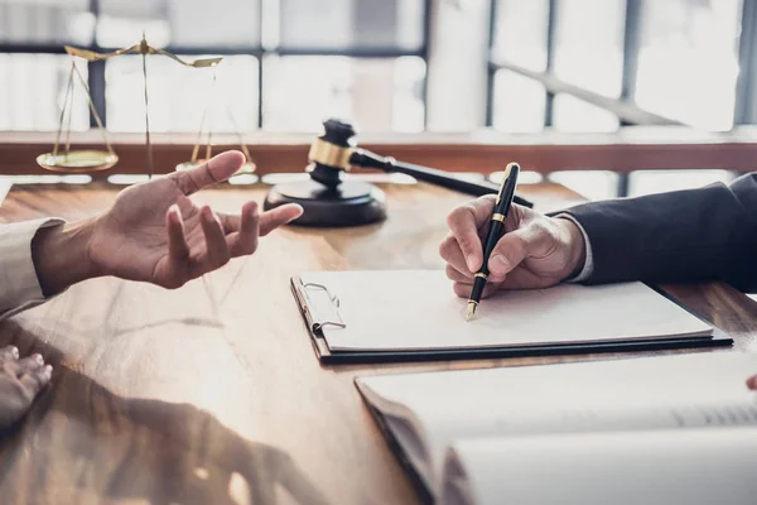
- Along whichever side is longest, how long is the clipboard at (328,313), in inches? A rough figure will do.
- 12 in
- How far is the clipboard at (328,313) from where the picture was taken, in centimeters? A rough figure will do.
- 108 cm
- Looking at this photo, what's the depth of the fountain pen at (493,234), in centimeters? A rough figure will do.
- 114 cm
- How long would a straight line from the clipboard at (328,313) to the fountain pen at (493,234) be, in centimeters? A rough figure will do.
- 15 cm
